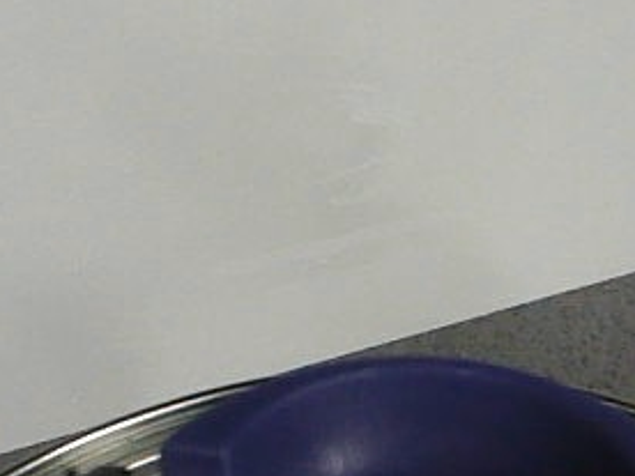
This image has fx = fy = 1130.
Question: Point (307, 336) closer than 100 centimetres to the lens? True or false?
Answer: True.

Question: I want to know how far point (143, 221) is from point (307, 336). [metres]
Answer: Best guess: 0.086 metres.

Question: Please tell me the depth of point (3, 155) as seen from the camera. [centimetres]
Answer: I'd estimate 35.3 centimetres.

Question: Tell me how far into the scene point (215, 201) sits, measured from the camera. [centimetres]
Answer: Maybe 38.9 centimetres.

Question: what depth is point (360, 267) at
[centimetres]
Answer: Point (360, 267) sits about 42.7 centimetres away.

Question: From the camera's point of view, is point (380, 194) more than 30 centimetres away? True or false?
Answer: True.

